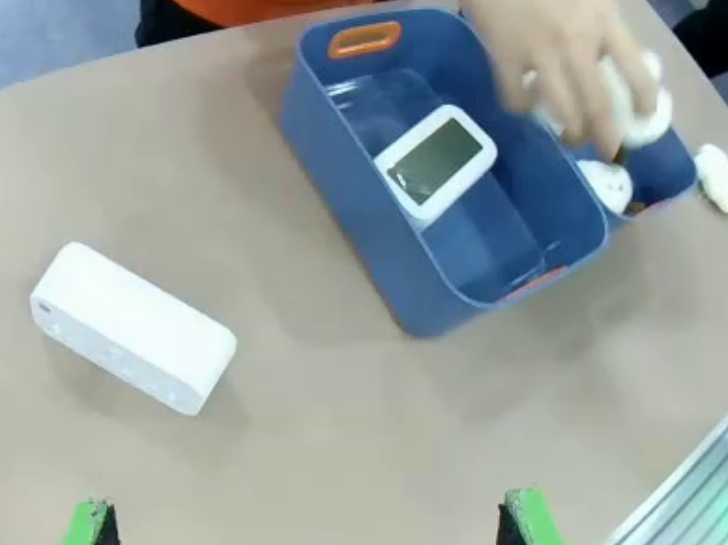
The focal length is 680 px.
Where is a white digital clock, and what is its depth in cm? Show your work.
Location: (438, 158)
Endpoints: (406, 132), (463, 192)
Span in the image = sqrt((463 - 406)^2 + (192 - 132)^2) = 83 px
Physical span ≈ 7.1 cm
Distance = focal length * physical span / span in the image = 680 * 7.1 / 83 = 58.2 cm
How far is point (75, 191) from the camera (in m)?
0.51
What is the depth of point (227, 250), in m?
0.54
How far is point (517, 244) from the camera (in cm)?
63.2
